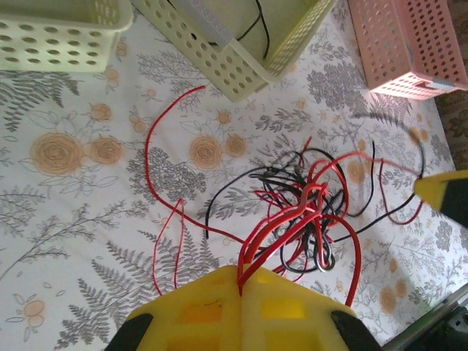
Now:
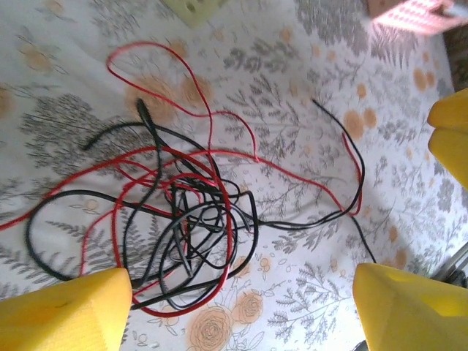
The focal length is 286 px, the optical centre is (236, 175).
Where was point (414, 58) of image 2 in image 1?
[408, 118]
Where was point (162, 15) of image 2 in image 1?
[215, 94]
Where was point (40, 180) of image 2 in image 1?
[136, 203]
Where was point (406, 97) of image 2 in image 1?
[402, 150]
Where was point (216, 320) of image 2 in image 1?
hidden
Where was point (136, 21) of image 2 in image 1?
[198, 99]
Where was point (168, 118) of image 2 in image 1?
[216, 164]
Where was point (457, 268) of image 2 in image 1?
[459, 304]
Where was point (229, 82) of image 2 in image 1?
[259, 139]
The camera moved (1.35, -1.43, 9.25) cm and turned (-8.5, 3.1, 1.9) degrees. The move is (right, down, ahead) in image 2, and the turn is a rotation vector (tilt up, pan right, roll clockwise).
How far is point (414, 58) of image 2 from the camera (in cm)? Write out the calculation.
Same point in image 1: (408, 118)
Lens distortion: small
Without the rotation = (408, 118) rotated by (8.5, -3.1, -1.9) degrees = (392, 69)
Shift in x = 392 - 414 = -22 px
Pixels from centre = 392 - 236 = 156 px
Depth = (focal length * move right - pixels from centre * move ahead) / shift = (286 * 1.35 - 156 * 9.25) / (-22) = (386.1 - 1443) / (-22) = -1056.9 / (-22) = 48.0 cm
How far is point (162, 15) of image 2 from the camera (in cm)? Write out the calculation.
Same point in image 1: (215, 94)
Lens distortion: small
Without the rotation = (215, 94) rotated by (8.5, -3.1, -1.9) degrees = (194, 46)
Shift in x = 194 - 162 = 32 px
Pixels from centre = 194 - 236 = -42 px
Depth = (focal length * move right - pixels from centre * move ahead) / shift = (286 * 1.35 - (-42) * 9.25) / 32 = (386.1 - (-388.5)) / 32 = 774.6 / 32 = 24.2 cm
